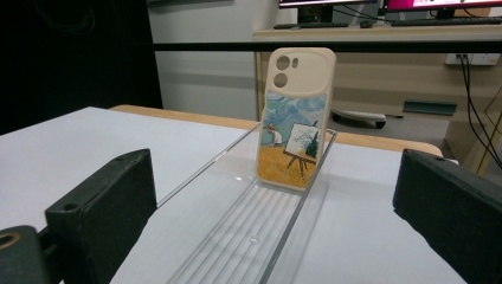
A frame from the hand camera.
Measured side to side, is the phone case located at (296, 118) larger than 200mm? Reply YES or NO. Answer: NO
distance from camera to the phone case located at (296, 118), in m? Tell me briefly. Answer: From the viewpoint of this photo, the phone case located at (296, 118) is 0.304m away.
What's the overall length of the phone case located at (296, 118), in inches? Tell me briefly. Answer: The true length of the phone case located at (296, 118), not its pixel size, is 6.5in.
